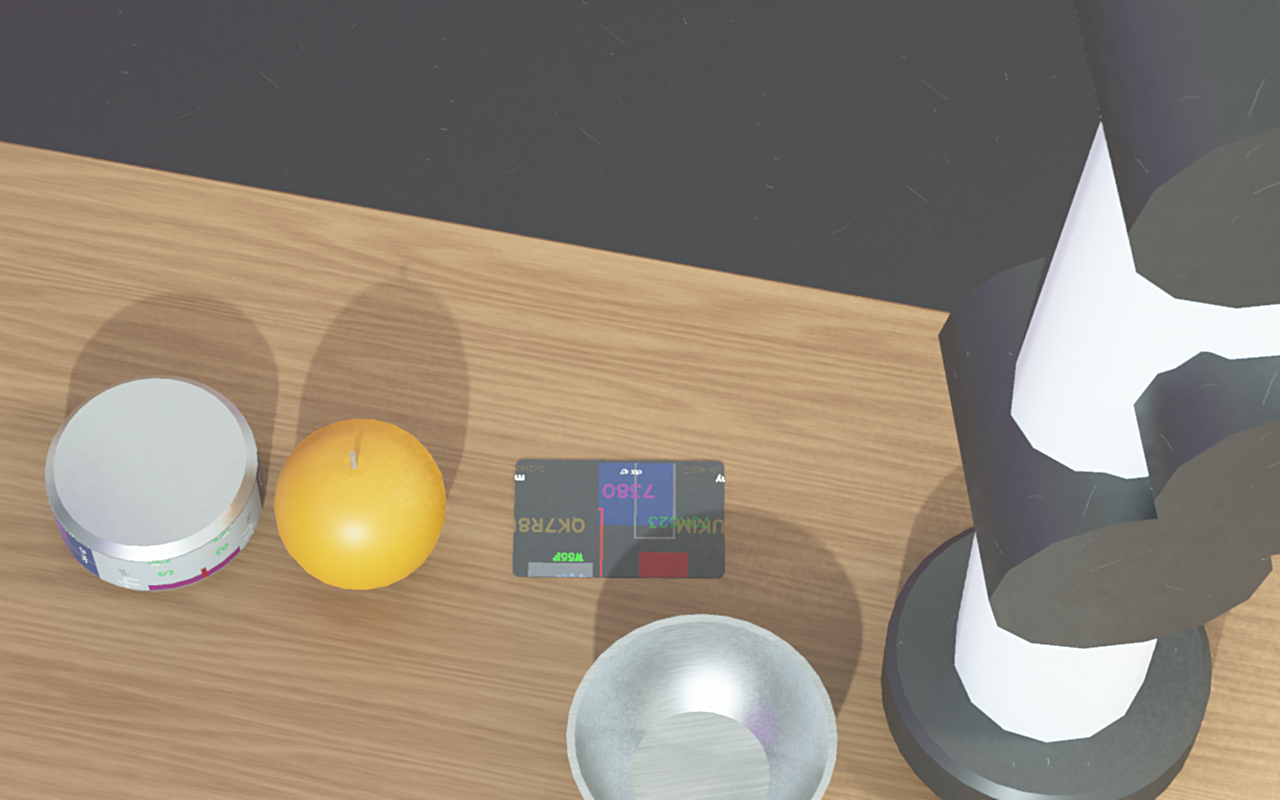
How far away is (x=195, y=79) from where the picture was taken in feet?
7.345

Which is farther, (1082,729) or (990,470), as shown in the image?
(1082,729)

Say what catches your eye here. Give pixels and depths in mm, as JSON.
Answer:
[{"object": "can", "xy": [155, 482], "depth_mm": 1291}]

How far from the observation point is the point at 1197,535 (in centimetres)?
102.5

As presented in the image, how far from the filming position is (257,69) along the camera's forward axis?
2243 millimetres

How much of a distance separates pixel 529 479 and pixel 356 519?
0.099 metres

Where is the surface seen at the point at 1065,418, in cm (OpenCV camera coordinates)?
(13.7, 0.6, 104.5)

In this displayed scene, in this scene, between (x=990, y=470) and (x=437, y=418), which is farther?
(x=437, y=418)

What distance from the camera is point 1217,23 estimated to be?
0.876 metres

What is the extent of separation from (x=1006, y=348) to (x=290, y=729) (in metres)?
0.351

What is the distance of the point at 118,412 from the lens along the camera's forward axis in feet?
4.288

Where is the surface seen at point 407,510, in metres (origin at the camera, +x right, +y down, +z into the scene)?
(-0.091, 0.043, 1.264)

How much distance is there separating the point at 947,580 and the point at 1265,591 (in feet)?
0.449

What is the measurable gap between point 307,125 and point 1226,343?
4.333ft

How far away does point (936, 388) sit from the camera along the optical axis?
1.353 m

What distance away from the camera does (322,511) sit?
1.259m

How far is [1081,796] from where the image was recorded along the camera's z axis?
4.019 feet

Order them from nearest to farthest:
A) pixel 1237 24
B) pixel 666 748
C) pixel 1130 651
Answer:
pixel 1237 24, pixel 1130 651, pixel 666 748
